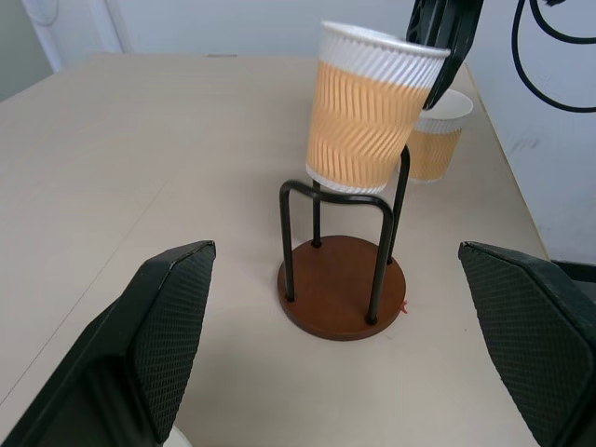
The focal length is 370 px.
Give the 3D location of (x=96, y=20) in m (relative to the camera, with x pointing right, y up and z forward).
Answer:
(-0.512, 0.518, 0.918)

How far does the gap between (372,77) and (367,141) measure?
3.7 cm

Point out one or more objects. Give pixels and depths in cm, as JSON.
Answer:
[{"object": "carried cup", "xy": [369, 115], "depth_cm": 20.7}, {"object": "holder", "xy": [342, 284], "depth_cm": 29.5}]

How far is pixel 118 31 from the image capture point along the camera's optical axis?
926 mm

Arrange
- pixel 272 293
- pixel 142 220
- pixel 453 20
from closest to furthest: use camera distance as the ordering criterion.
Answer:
pixel 453 20 → pixel 272 293 → pixel 142 220

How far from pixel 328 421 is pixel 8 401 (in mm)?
219

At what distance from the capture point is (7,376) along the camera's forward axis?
10.32 inches

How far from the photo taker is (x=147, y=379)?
6.3 cm

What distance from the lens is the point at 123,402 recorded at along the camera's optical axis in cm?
6.0

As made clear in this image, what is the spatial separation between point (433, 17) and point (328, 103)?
77 mm

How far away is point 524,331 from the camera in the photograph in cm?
7.3

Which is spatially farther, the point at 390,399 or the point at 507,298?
the point at 390,399

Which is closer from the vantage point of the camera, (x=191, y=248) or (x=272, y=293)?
(x=191, y=248)

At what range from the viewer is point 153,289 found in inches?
2.71

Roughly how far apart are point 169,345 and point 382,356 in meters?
0.22

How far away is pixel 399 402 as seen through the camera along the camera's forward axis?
0.23 metres

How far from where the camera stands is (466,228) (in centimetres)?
35.2

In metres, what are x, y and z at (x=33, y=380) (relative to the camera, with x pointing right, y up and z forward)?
(-0.189, -0.112, 0.259)
